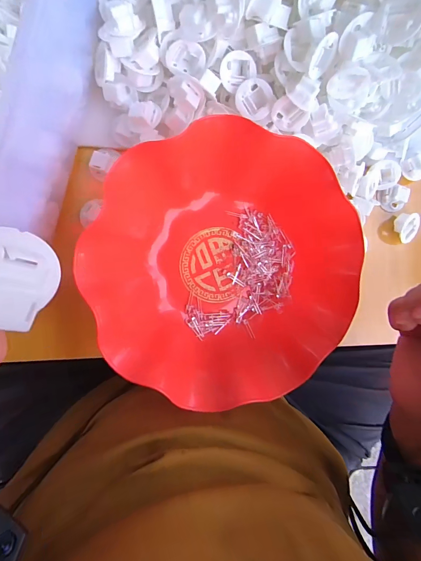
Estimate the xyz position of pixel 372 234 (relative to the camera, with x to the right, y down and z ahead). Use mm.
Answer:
(191, -54, 364)

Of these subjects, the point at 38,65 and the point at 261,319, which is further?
the point at 261,319

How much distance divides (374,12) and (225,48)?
0.12 m

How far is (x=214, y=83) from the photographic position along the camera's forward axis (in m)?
0.27

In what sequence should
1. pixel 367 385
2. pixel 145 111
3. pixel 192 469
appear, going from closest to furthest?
pixel 192 469
pixel 145 111
pixel 367 385

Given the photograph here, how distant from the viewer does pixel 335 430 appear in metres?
0.40

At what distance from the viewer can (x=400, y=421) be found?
0.26m

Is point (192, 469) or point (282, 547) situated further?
point (192, 469)

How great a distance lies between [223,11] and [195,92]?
0.206ft

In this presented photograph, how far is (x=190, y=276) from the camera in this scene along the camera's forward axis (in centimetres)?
31.4

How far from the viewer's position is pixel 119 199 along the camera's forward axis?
24.3cm

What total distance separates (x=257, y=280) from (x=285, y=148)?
0.13 metres

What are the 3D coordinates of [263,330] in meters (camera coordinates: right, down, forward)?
(0.052, 0.048, 0.315)

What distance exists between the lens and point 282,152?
0.25m

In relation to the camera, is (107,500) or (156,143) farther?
(107,500)

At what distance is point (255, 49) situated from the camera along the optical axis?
261 mm

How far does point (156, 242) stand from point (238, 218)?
84 mm

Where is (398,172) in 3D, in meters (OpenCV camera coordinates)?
(0.197, -0.113, 0.321)

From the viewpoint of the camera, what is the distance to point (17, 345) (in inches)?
12.15

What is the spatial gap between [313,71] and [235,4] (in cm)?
7.7

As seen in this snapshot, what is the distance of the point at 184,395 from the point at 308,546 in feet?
0.42

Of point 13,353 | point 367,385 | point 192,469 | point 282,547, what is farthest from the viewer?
point 367,385

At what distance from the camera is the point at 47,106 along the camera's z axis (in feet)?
0.80
